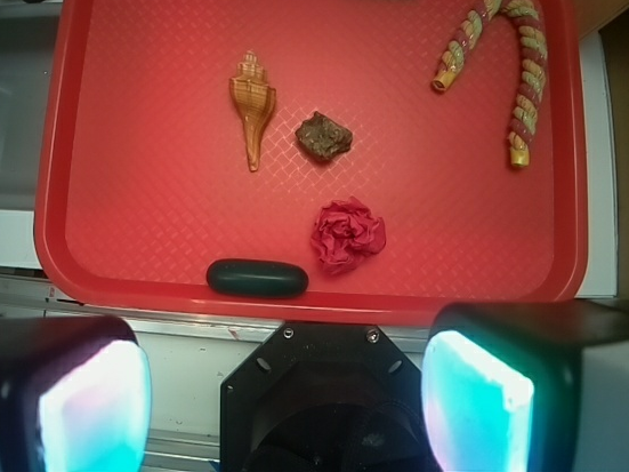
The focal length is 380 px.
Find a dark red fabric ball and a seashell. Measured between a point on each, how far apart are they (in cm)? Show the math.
Dark red fabric ball: at (347, 234), depth ≈ 25.0 cm
Seashell: at (253, 108), depth ≈ 27.4 cm
Offset across the image ≈ 11.0 cm
Depth offset = 27.4 - 25.0 = 2.4 cm
Distance = sqrt(offset across the image^2 + depth offset^2) = sqrt(11.0^2 + 2.4^2) = 11.3 cm
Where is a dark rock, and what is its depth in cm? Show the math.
Pixel: (323, 136)
Opposite edges: (299, 125), (344, 152)
Size in the image = sqrt((344 - 299)^2 + (152 - 125)^2) = 52 px
Physical size ≈ 3.9 cm
Distance = focal length * physical size / size in the image = 380 * 3.9 / 52 = 28.5 cm
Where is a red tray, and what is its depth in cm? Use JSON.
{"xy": [96, 255], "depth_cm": 28.9}
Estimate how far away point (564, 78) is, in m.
0.280
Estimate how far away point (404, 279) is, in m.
0.279
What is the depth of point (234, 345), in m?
0.281
